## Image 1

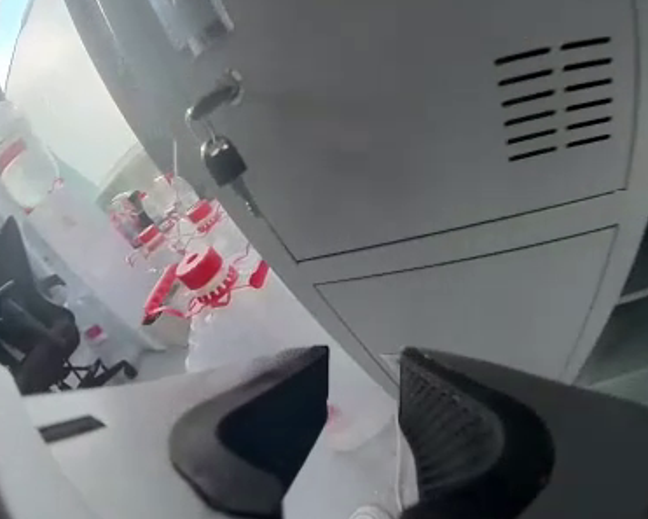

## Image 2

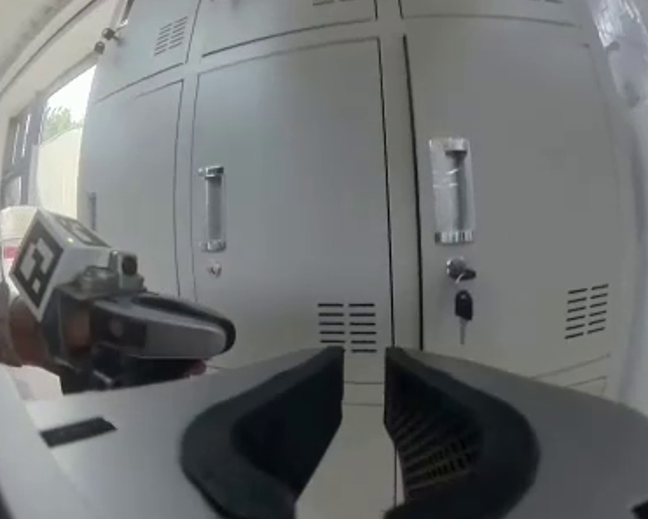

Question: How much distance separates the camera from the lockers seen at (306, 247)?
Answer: 30.7cm

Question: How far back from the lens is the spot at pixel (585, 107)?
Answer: 19.0cm

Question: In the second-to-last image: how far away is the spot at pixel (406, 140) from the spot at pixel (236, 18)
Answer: 11.7cm

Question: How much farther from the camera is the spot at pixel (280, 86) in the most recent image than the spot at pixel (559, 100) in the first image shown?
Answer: 20.3cm

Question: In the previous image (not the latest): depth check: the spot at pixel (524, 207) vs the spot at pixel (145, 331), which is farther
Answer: the spot at pixel (145, 331)

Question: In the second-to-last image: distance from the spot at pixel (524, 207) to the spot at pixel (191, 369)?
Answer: 41.6cm

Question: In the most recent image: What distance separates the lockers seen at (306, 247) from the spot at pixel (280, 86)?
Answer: 20.5cm

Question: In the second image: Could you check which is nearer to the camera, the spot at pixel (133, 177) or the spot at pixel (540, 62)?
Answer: the spot at pixel (540, 62)

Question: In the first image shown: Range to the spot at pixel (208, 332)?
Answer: 35.5cm

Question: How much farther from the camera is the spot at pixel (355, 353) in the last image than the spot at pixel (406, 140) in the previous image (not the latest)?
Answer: 17.3cm

